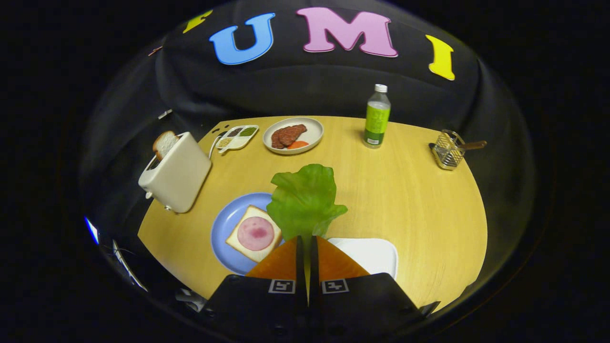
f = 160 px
| camera range to the green-labelled bottle at pixel (x=377, y=116) (centimetres) | 34 |
| dist the spot at (x=403, y=118) to the small divided condiment dish at pixel (x=237, y=137) (centimetres) | 71 |
| depth at the round wooden table at pixel (x=405, y=200) (centimetres) | 30 |
